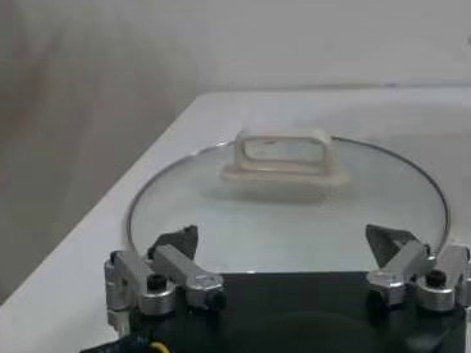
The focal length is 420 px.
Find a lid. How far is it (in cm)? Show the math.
Pixel: (280, 195)
Endpoints: (132, 202), (444, 202)
Span in the image = 444 - 132 = 312 px
Physical span ≈ 28.9 cm
Depth = focal length · physical span / span in the image = 420 · 28.9 / 312 = 38.9 cm
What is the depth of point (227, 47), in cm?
71.5
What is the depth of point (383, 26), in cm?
66.7
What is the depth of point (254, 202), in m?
0.389
